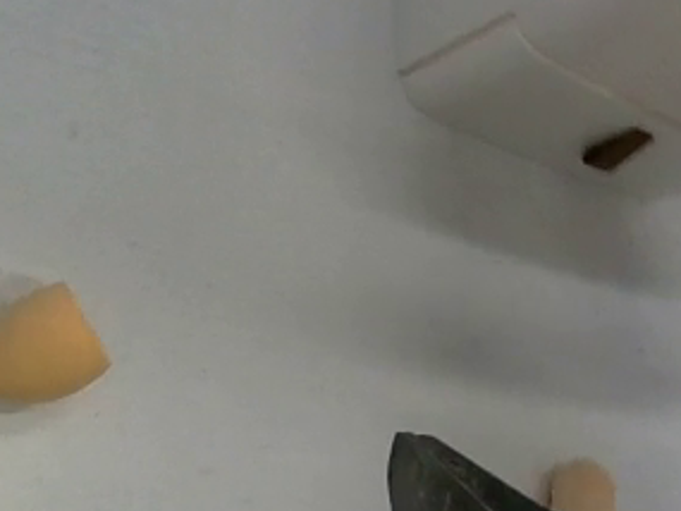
Find the distance between pixel (314, 149) and the camera. Use mm. Digits only.
487
Camera distance of pixel (615, 232) in mm? Digits only.
665
need distance pixel (180, 113) to pixel (421, 232)
Use mm. Digits only.
160
What is the depth value of pixel (433, 278) in mm? Digits only.
526
How far would I have to move to get from pixel (615, 232) to pixel (32, 58) in a straight line in mm? Digits only.
422
